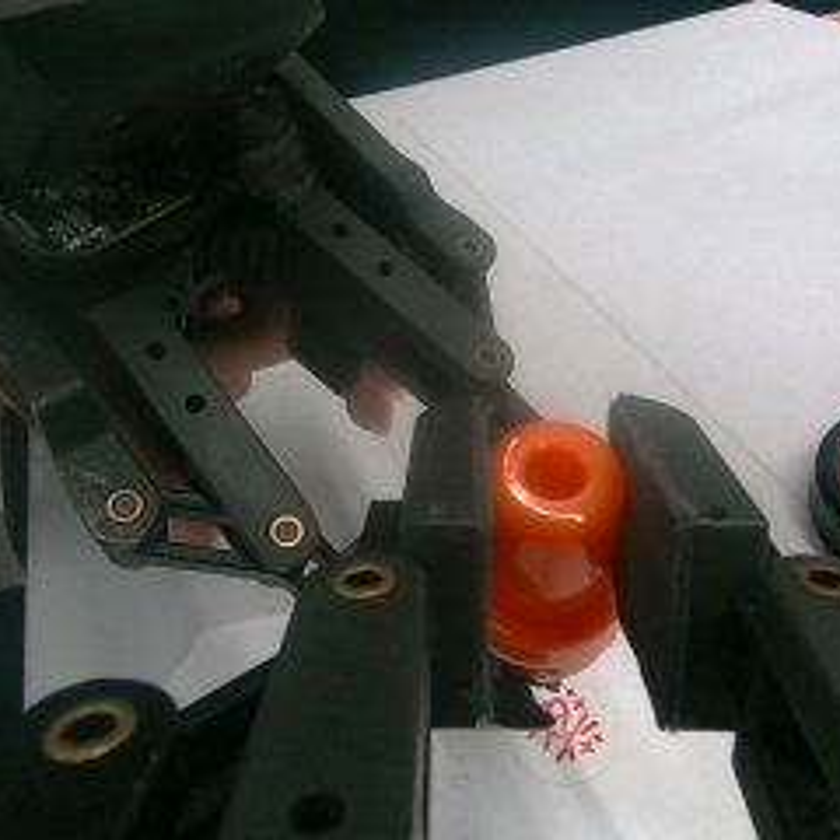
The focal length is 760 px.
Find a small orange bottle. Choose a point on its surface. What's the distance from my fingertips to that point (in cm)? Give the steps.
Where the fingertips would meet: at (541, 463), depth ~ 11.2 cm
Small orange bottle: at (558, 470), depth ~ 9.3 cm
Forward = object depth - fingertip depth = 9.3 - 11.2 = -1.9 cm
Right of the fingertips ~ 0.1 cm
Down from the fingertips ~ 0.0 cm
Straight-line distance = sqrt(forward**2 + right**2 + down**2) = sqrt((-1.9)**2 + 0.1**2 + 0.0**2) = 1.9 cm
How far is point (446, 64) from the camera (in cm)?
50.4
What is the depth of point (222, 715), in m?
0.07
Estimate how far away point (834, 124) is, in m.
0.38
